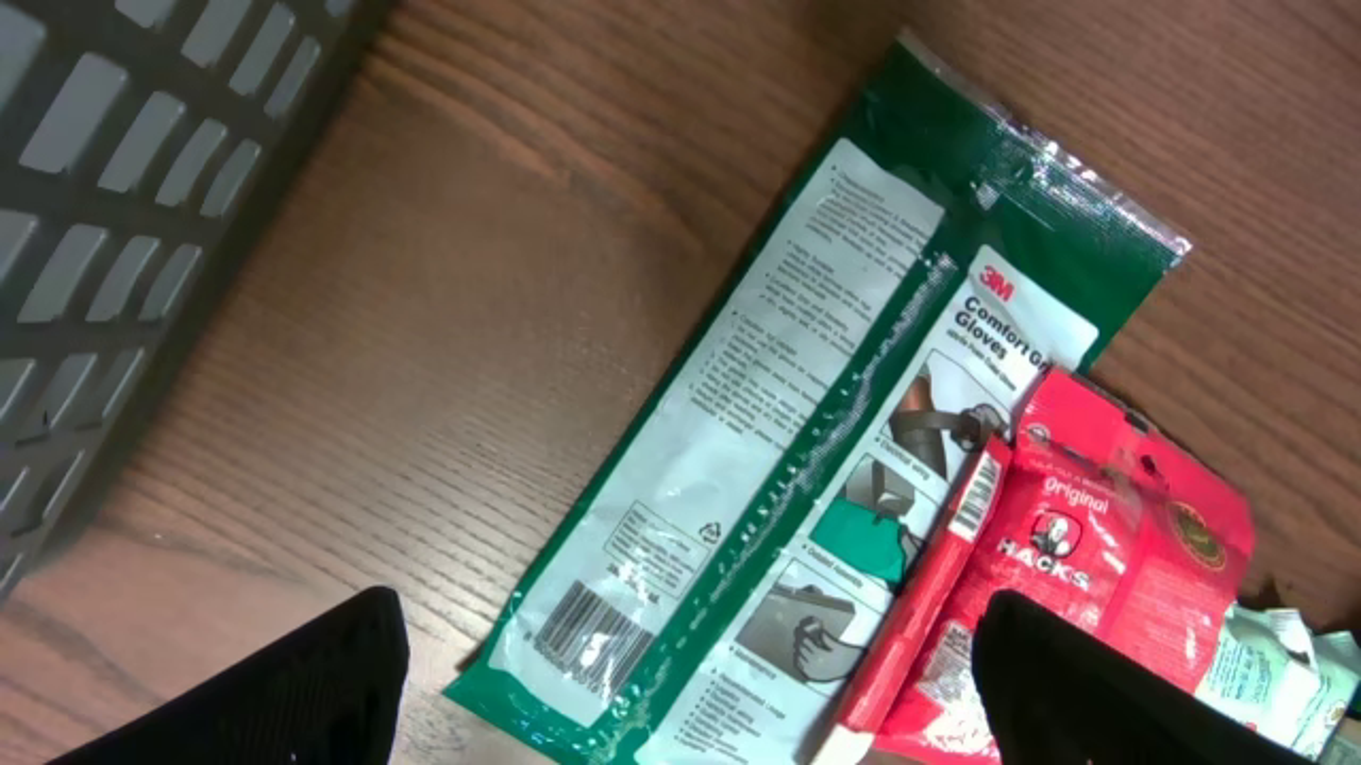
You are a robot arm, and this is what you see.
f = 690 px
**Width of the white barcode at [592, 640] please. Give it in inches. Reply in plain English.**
1.4in or so.

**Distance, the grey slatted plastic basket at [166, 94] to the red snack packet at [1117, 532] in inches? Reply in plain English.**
Best guess: 12.4in.

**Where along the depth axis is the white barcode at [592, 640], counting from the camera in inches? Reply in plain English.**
The depth is 10.2in.

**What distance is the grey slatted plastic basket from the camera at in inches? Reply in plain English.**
That's 6.3in.

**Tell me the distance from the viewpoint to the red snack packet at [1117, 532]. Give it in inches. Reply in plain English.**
About 9.8in.

